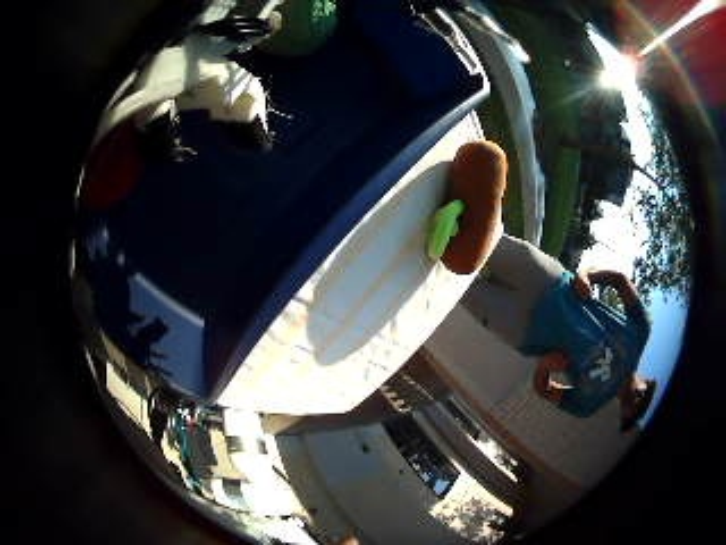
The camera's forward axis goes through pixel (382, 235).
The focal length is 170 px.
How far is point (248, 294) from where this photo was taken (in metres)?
0.093

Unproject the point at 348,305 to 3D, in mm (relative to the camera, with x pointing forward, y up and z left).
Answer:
(237, -76, 44)

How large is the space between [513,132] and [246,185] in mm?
2732

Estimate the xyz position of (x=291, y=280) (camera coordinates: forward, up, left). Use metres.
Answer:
(0.081, -0.014, 0.045)

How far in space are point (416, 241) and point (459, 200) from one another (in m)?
0.088

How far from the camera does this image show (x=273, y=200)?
0.443 feet

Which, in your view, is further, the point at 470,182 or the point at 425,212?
the point at 425,212

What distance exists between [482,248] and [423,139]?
188 millimetres

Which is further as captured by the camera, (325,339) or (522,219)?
(522,219)

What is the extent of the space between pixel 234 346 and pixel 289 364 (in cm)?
19.8

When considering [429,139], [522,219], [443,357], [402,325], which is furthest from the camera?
[522,219]

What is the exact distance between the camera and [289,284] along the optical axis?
0.081 m

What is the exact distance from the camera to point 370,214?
20.2 cm

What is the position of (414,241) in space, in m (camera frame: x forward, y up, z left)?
(0.257, 0.016, -0.054)

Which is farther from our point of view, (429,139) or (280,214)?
(280,214)

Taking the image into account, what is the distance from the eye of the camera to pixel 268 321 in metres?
0.081

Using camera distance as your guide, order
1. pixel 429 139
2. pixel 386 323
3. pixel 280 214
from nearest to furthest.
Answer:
pixel 429 139
pixel 280 214
pixel 386 323

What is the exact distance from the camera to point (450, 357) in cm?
147.8

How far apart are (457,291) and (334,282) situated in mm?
329

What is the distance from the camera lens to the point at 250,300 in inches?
3.35

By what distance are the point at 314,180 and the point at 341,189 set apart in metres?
0.069

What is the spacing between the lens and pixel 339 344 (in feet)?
0.850

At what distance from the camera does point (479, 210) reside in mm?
203
